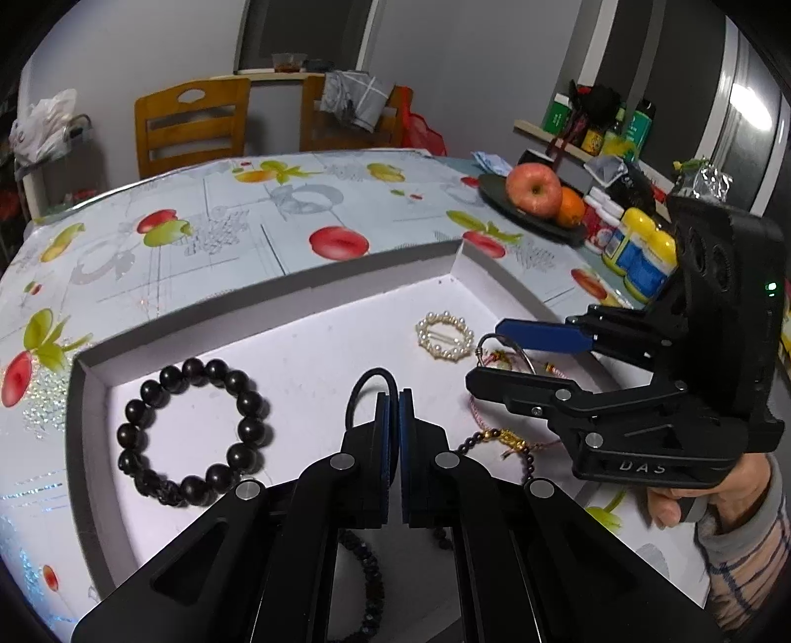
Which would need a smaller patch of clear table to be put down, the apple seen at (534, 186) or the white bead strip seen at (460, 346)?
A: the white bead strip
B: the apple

A

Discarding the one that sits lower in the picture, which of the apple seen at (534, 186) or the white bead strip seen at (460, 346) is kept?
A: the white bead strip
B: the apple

B

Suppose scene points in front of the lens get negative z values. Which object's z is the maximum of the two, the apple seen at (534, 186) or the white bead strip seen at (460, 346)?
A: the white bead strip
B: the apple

A

